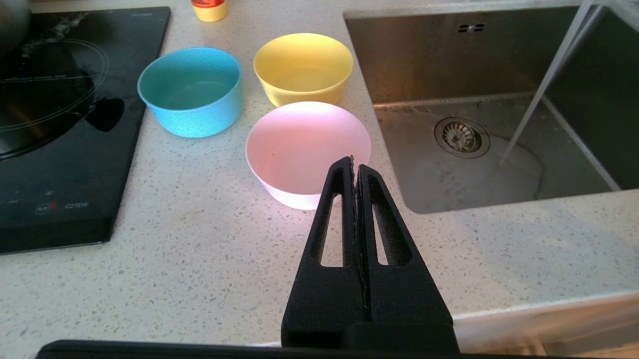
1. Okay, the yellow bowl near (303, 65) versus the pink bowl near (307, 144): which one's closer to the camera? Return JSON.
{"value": "pink bowl"}
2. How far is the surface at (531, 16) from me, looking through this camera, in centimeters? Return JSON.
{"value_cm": 62.6}
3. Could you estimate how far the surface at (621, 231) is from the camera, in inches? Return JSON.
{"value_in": 12.5}
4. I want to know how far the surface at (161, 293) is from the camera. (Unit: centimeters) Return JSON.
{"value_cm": 28.1}
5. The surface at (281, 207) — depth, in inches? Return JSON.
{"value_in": 13.2}
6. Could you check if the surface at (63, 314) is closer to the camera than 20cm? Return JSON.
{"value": false}
